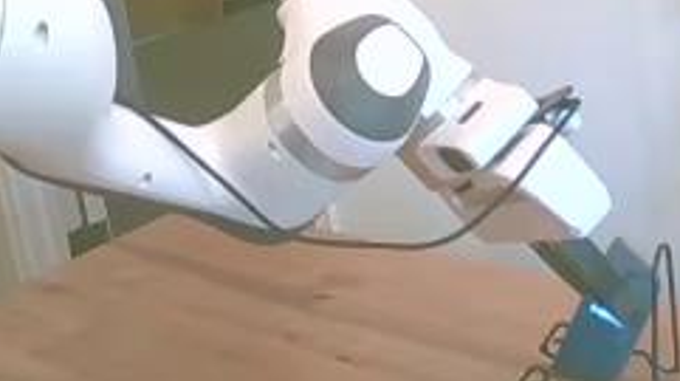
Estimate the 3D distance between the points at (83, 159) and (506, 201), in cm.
30.8
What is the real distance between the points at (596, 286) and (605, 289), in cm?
0.8
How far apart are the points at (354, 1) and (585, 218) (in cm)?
21.5
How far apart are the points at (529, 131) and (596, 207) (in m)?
0.07
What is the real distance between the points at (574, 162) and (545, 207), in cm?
3.6
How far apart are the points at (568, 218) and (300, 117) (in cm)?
18.9
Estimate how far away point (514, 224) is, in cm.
81.6
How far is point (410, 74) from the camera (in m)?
0.73
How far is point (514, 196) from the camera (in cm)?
77.9
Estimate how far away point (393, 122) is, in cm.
70.9
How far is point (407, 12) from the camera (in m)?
0.80
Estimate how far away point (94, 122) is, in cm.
60.3
